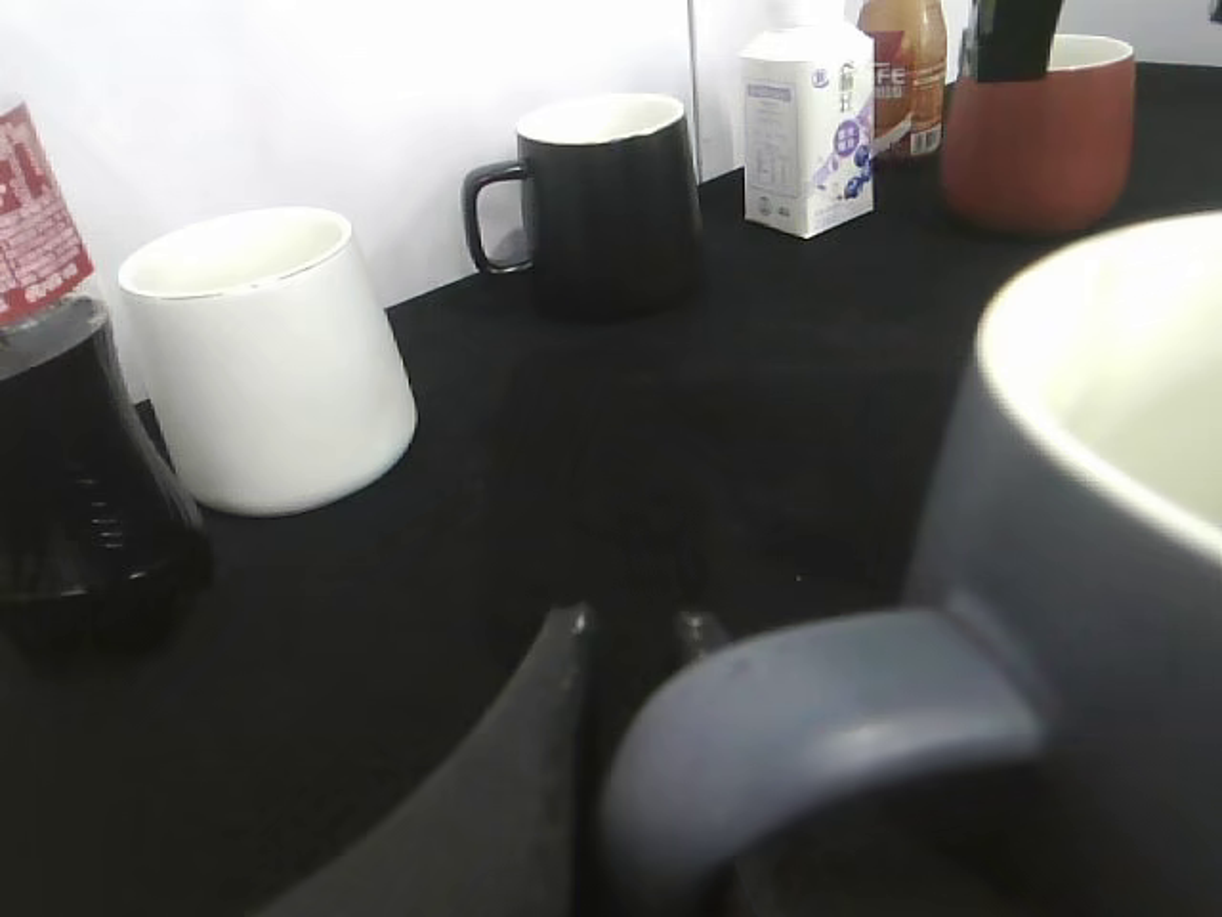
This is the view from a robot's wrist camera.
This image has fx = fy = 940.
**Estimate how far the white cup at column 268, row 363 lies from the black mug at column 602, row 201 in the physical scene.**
6.8 inches

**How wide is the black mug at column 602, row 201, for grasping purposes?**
4.3 inches

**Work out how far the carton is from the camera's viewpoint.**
18.7 inches

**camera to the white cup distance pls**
12.2 inches

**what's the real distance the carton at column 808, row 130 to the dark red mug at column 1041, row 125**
4.2 inches

